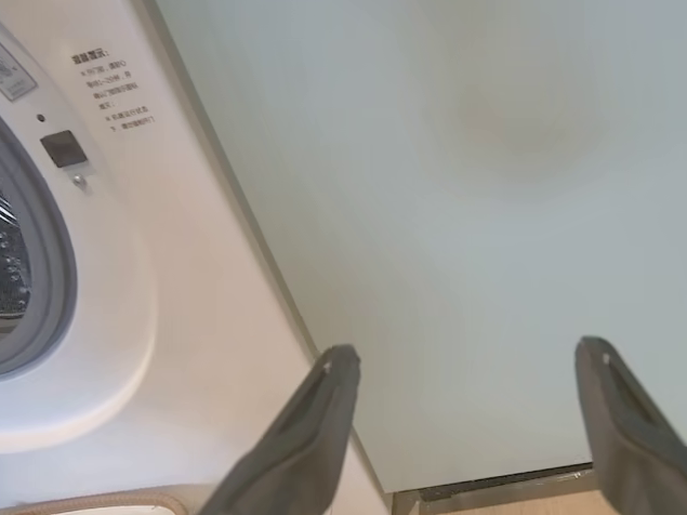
1. Which is closer to where the photo was taken from, the spot at (436, 65) or the spot at (268, 251)?
1: the spot at (268, 251) 2: the spot at (436, 65)
2: the spot at (436, 65)
2. Which is closer to where the photo was taken from, the spot at (50, 391) or the spot at (95, 194)?
1: the spot at (50, 391) 2: the spot at (95, 194)
2: the spot at (95, 194)
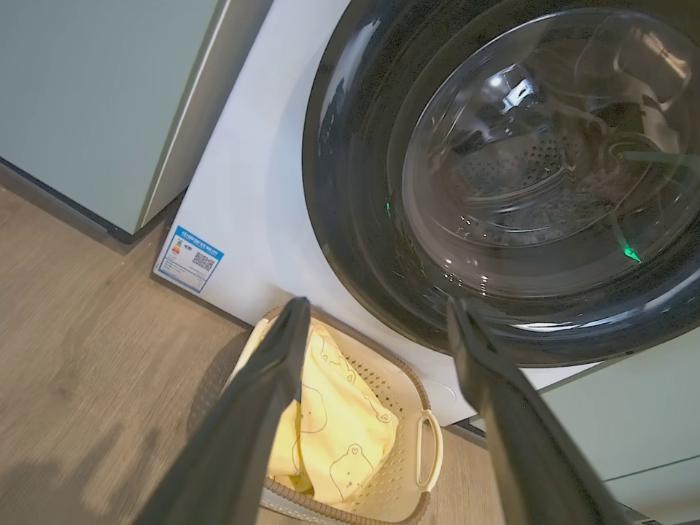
3. Which is closer to where the photo was taken from, the spot at (604, 324) or the spot at (1, 186)?
1: the spot at (1, 186) 2: the spot at (604, 324)
2: the spot at (604, 324)
4. Which is closer to where the photo was taken from, the spot at (209, 319) or the spot at (142, 370)?
1: the spot at (209, 319) 2: the spot at (142, 370)
2: the spot at (142, 370)
